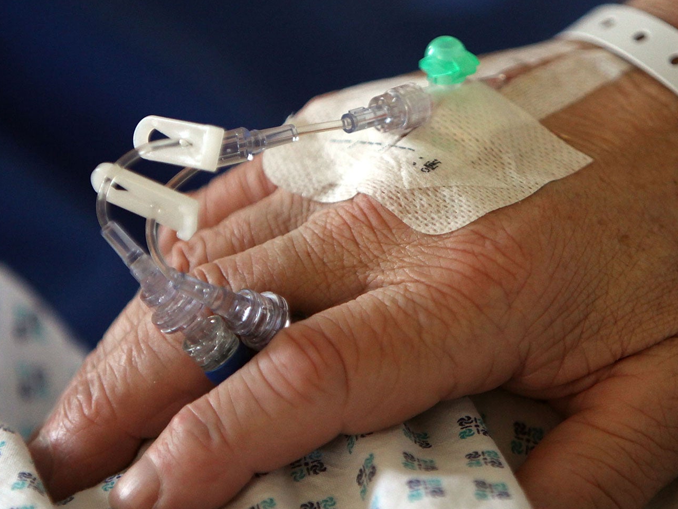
The estimated depth of the white medical tape seen at (x=451, y=142) from the camera is 235 millimetres.
